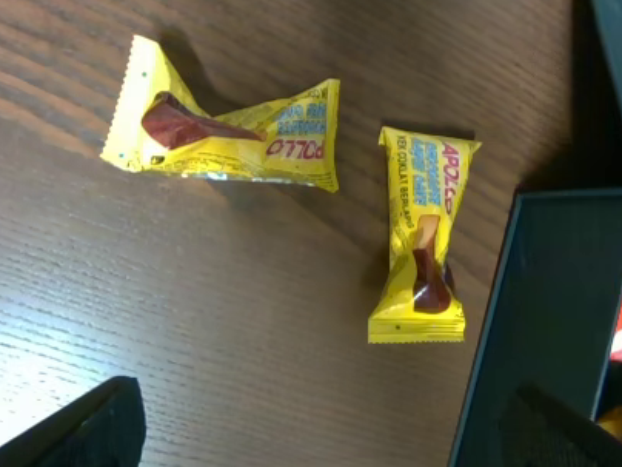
<question>Where does the yellow Apollo cake packet located at column 265, row 142 sit, left or right, with respect to the gripper?</question>
<answer>left</answer>
<question>Tool tip moves 20 cm along its heading. Still short of the yellow Apollo cake packet located at column 265, row 142 afterwards? Answer yes or no.</question>
<answer>no</answer>
